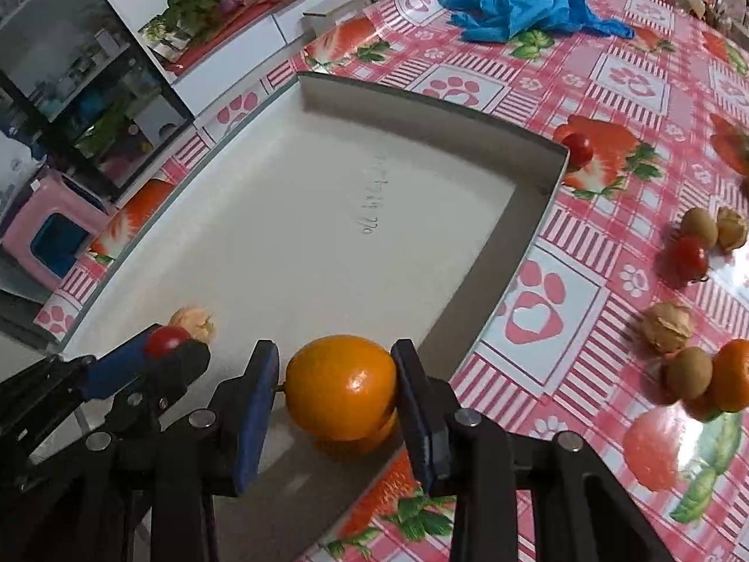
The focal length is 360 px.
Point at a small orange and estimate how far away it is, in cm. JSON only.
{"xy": [339, 384], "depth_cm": 9.5}
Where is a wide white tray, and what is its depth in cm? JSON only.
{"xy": [381, 214], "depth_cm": 20.7}
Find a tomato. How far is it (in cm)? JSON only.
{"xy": [577, 143], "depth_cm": 17.2}
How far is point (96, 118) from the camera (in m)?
1.109
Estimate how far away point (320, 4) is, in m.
1.410
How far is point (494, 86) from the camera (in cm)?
24.0
